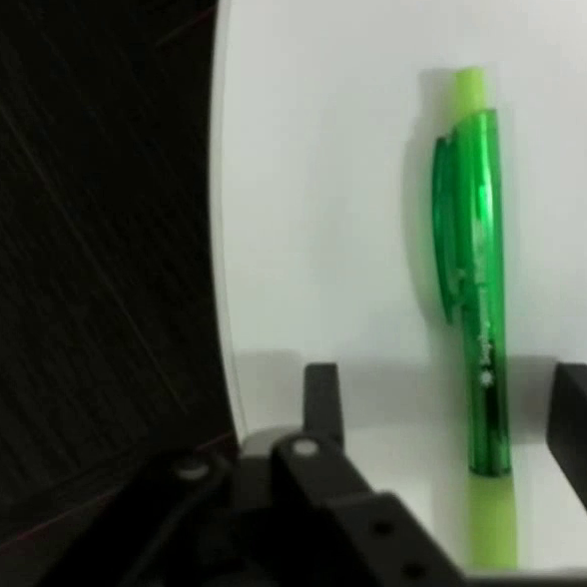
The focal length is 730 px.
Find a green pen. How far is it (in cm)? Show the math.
Pixel: (485, 265)
Opposite edges: (448, 321), (505, 318)
Size in the image = √((505 − 448)² + (321 − 318)²) = 57 px
Real size ≈ 1.3 cm
Distance = focal length × real size ÷ size in the image = 730 × 1.3 ÷ 57 = 16.6 cm
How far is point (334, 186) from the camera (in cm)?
16.4
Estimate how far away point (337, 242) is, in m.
0.167
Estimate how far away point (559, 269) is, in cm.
16.6
